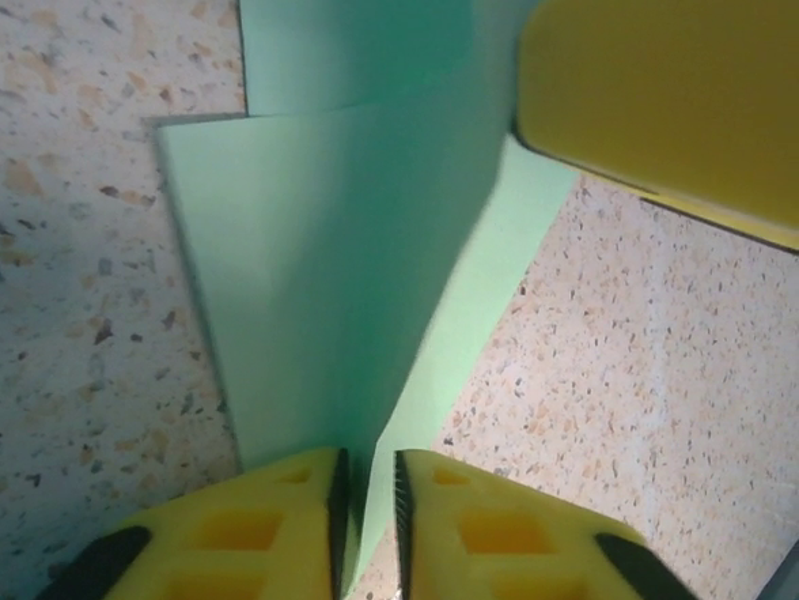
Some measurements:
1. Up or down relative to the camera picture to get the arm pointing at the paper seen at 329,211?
Up.
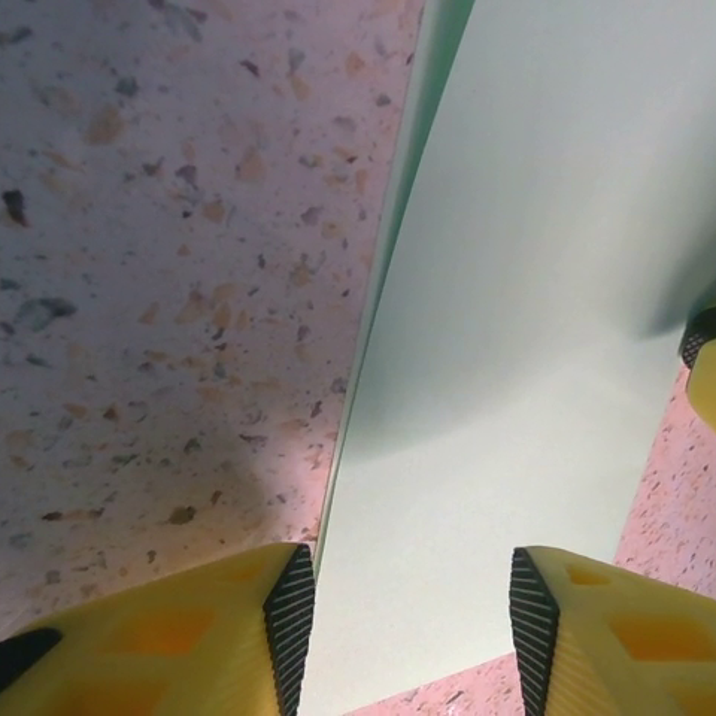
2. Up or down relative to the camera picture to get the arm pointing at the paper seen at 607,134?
Up.
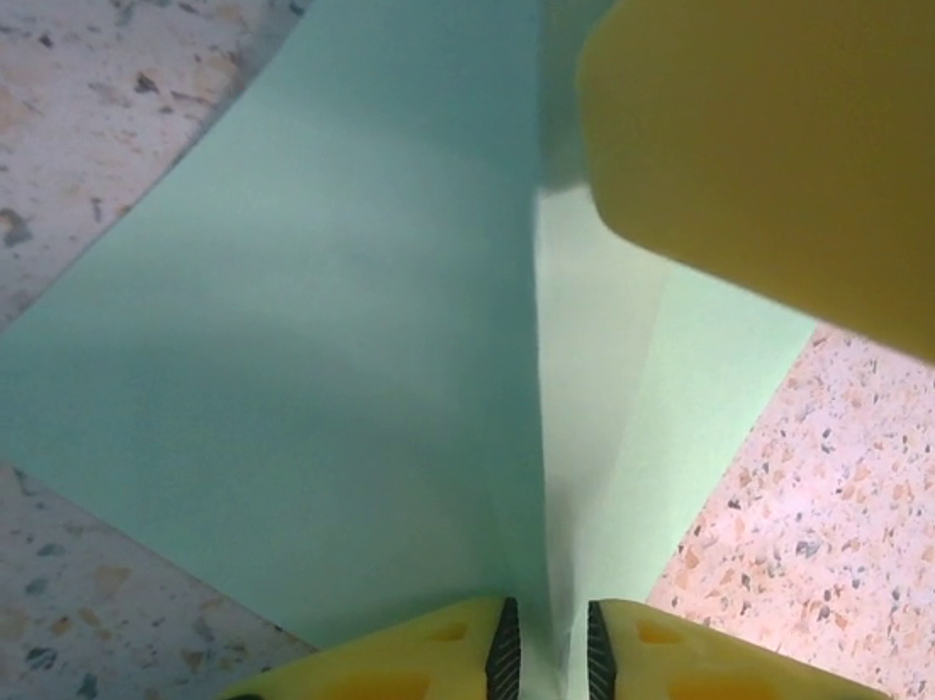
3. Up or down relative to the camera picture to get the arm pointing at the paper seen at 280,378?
Up.
